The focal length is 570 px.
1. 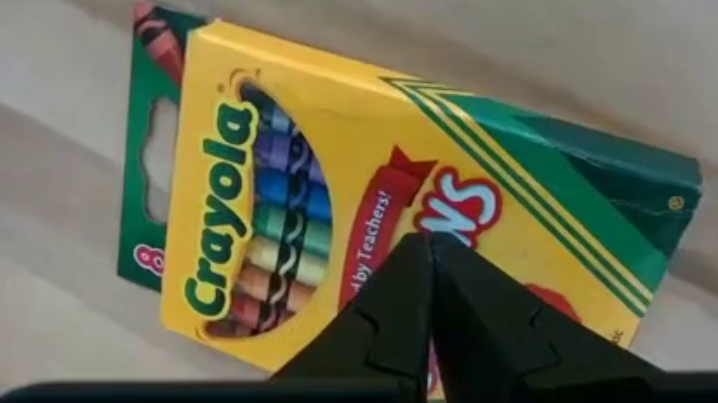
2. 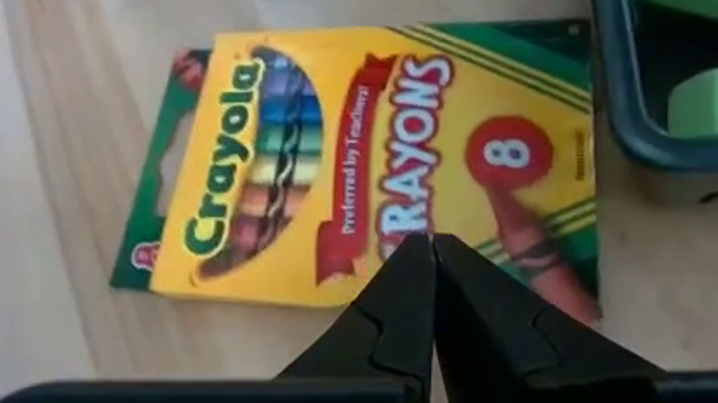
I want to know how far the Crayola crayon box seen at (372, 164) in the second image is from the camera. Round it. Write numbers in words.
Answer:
thirteen centimetres
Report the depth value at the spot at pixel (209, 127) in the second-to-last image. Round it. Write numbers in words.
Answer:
eleven centimetres
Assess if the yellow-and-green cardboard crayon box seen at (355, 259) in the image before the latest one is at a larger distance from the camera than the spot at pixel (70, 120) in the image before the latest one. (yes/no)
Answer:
no
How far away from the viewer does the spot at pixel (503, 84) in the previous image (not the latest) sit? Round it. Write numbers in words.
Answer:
ten centimetres
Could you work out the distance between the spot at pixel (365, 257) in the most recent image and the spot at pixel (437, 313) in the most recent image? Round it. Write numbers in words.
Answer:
three centimetres
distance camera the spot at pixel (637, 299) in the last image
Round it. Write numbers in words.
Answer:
eleven centimetres
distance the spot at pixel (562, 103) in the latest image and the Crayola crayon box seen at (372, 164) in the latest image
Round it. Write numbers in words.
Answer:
four centimetres
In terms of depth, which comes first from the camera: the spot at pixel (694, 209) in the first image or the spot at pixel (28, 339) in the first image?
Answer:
the spot at pixel (694, 209) in the first image
